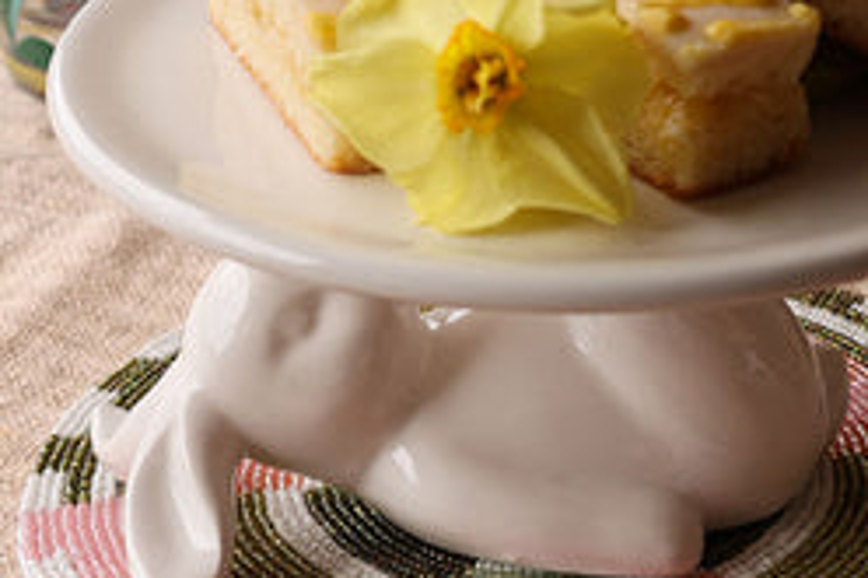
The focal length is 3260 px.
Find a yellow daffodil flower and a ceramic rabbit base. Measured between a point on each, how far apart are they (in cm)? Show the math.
Yellow daffodil flower: at (488, 78), depth ~ 80.6 cm
Ceramic rabbit base: at (474, 429), depth ~ 93.5 cm
Difference in the image plane ~ 9.0 cm
Depth difference = 93.5 - 80.6 = 12.9 cm
Total distance = sqrt(difference in the image plane**2 + depth difference**2) = sqrt(9.0**2 + 12.9**2) = 15.7 cm
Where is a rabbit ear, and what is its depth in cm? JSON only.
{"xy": [183, 509], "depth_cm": 93.3}
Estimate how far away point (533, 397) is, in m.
0.935
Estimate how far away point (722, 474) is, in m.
0.936
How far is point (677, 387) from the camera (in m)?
0.927
